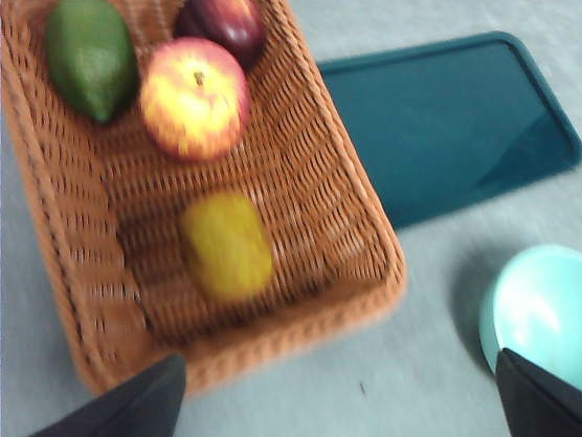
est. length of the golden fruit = 69 mm
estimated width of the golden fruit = 48 mm
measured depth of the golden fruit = 286 mm
